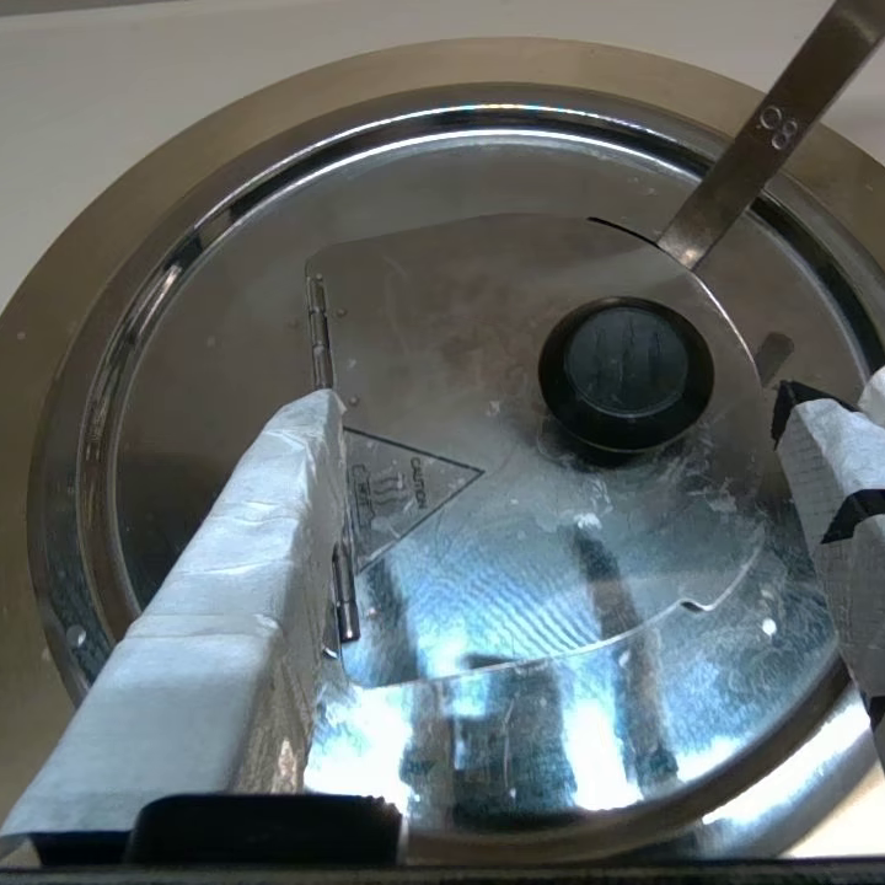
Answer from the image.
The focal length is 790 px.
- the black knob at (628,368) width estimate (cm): 4.3
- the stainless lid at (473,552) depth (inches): 7.8
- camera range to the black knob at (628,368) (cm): 19.4
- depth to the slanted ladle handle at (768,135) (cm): 19.9
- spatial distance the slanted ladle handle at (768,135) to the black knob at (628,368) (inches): 2.7
